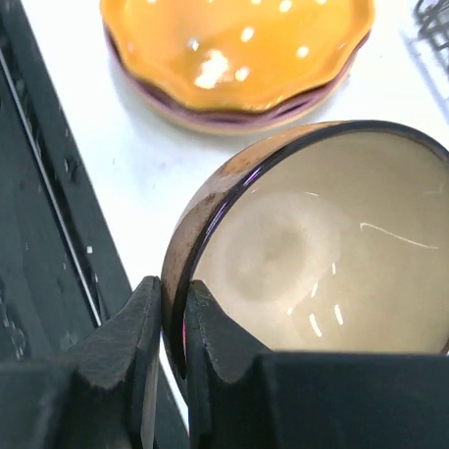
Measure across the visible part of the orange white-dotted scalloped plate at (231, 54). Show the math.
True size: about 15.7 cm
Edge pixels: (121, 56), (349, 56)
Apparent size = 349 - 121 = 228 px
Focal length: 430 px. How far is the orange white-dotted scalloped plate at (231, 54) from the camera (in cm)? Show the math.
Distance = focal length * true size / apparent size = 430 * 15.7 / 228 = 29.6 cm
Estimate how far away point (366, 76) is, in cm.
34.6
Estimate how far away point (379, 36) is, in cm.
35.2
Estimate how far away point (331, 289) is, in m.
0.206
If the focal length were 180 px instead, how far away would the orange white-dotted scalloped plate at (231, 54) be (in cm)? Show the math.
Distance = focal length * true size / apparent size = 180 * 15.7 / 228 = 12.4 cm
